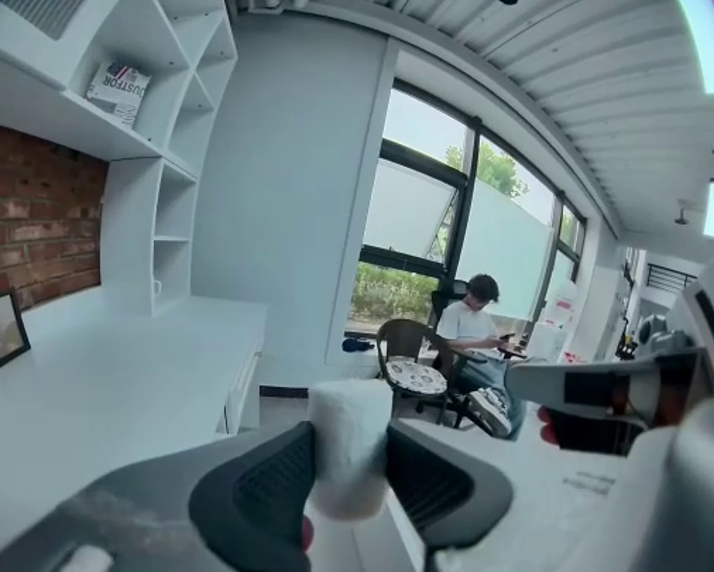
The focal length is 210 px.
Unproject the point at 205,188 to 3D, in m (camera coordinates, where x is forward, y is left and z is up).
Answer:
(0.948, 0.794, 0.542)

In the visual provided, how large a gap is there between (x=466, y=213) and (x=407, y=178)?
1.930 ft

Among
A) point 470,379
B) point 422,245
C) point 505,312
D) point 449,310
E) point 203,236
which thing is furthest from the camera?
point 505,312

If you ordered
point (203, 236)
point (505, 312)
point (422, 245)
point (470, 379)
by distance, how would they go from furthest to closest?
point (505, 312) → point (422, 245) → point (470, 379) → point (203, 236)

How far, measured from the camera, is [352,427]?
3.55 inches

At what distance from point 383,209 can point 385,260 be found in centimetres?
39.1

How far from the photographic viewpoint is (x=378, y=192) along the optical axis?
61.99 inches

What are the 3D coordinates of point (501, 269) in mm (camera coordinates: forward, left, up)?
(2018, -1502, 204)

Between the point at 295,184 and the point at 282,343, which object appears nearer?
the point at 295,184

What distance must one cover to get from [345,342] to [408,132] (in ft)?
5.65

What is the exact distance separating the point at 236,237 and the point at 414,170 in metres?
1.41

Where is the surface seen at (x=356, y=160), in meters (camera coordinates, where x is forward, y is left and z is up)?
(1.179, -0.003, 0.740)

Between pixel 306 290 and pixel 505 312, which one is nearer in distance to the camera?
pixel 306 290

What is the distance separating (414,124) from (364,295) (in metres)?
1.48

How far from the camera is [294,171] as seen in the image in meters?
1.08

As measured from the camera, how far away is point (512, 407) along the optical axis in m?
0.77

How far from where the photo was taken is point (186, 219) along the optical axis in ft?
2.35

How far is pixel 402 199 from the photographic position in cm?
164.8

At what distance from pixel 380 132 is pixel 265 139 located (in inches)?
26.48

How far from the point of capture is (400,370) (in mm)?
1279

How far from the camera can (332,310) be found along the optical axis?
4.222ft

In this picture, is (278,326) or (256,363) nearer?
(256,363)

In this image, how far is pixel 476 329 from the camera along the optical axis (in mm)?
1401
